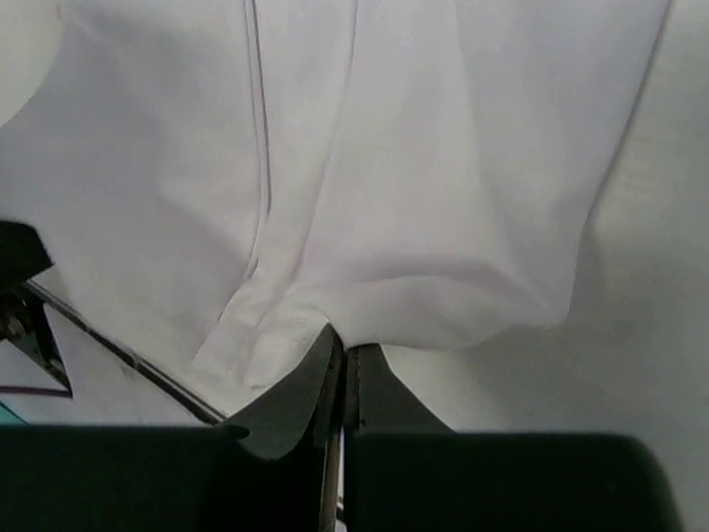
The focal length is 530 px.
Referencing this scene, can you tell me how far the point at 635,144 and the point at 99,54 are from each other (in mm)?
219

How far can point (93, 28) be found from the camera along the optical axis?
0.759ft

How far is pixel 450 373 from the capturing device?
7.66 inches

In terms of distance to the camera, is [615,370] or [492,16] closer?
[492,16]

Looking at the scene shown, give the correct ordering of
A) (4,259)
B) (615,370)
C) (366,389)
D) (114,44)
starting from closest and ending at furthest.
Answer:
(366,389) → (615,370) → (4,259) → (114,44)

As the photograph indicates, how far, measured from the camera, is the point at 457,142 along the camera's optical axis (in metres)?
0.15

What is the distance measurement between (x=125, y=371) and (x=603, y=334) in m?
0.31

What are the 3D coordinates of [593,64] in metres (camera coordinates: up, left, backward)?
(0.049, -0.058, -0.125)

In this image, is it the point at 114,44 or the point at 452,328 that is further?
the point at 114,44

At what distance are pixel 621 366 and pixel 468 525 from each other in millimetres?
145

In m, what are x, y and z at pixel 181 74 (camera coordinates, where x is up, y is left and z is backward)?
(0.076, 0.068, -0.210)

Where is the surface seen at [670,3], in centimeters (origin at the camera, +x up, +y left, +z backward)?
(5.8, -6.9, -11.3)

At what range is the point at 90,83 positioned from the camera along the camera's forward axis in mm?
236

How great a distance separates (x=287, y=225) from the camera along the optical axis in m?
0.20

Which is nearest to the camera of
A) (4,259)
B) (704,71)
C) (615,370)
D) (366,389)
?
(366,389)

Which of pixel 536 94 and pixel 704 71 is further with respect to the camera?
pixel 536 94

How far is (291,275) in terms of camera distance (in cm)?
20.8

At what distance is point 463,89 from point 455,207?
34 millimetres

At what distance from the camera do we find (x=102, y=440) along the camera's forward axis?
0.03 m

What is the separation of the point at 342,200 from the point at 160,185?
9.3 centimetres

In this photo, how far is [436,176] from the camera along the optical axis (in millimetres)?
160

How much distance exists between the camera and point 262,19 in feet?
0.58

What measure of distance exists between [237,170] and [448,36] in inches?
3.99
